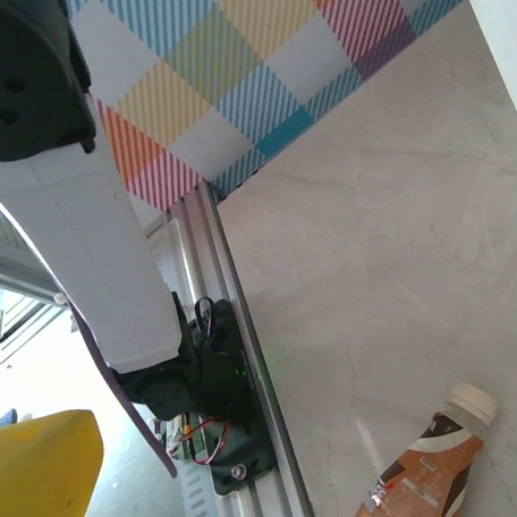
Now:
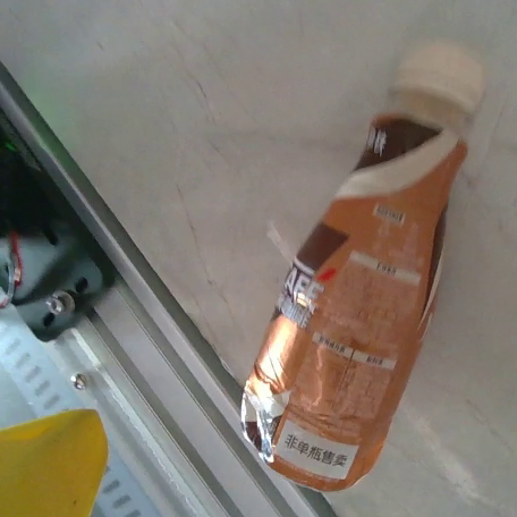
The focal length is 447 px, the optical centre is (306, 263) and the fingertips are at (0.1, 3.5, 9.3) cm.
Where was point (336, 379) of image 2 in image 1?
out of view
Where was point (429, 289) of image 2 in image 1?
[444, 512]
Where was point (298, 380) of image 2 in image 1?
out of view
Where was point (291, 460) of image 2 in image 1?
out of view
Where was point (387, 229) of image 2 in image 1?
[424, 471]
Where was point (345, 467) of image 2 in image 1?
out of view
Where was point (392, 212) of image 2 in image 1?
[429, 463]
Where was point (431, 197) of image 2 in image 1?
[453, 462]
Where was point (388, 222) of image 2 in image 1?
[426, 467]
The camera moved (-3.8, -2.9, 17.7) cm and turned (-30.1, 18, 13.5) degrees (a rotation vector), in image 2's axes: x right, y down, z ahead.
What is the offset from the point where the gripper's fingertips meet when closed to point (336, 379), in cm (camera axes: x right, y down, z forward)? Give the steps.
In image 1: out of view, so can't triangulate
Estimated depth ≈ 15.2 cm
Right of the camera = (x − centre x) × depth ÷ focal length = (336 − 306) × 15.2 ÷ 447 = 1.0 cm
Down from the camera = (y − centre y) × depth ÷ focal length = (379 − 263) × 15.2 ÷ 447 = 3.9 cm
From the fingertips = (right, down, depth) − fingertips = (1.0, 3.9, 15.2) − (0.1, 3.5, 9.3) = (0.9, 0.4, 5.9) cm
Is that point where the fingertips would close? no
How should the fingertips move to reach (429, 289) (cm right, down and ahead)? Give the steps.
In image 1: (444, 512)
Lens distortion: small
Corrected for the turn = (444, 512) rotated by (30.1, -18, -13.5) degrees = (310, 234)
Disparity in x = 310 − 429 = -119 px
Pixels from centre = 310 − 306 = 4 px
Depth = (focal length × move right − pixels from centre × move ahead) ÷ disparity = (447 × (-3.8) − 4 × 17.7) ÷ (-119) = (-1698.6 − 70.8) ÷ (-119) = -1769.4 ÷ (-119) = 14.9 cm
Right of the camera = (x − centre x) × depth ÷ focal length = (429 − 306) × 14.9 ÷ 447 = 4.1 cm
Down from the camera = (y − centre y) × depth ÷ focal length = (289 − 263) × 14.9 ÷ 447 = 0.9 cm
From the fingertips = (right, down, depth) − fingertips = (4.1, 0.9, 14.9) − (0.1, 3.5, 9.3) = (4.0, -2.6, 5.6) cm
Is that point where the fingertips would close? no
